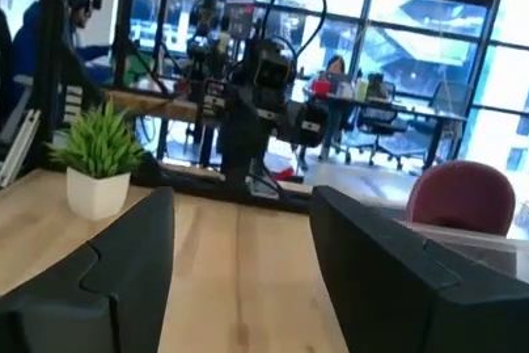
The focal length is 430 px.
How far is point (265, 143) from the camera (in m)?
0.76
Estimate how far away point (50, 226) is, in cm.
57.2
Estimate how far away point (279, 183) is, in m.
0.81
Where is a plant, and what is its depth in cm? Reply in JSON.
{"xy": [101, 151], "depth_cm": 58.4}
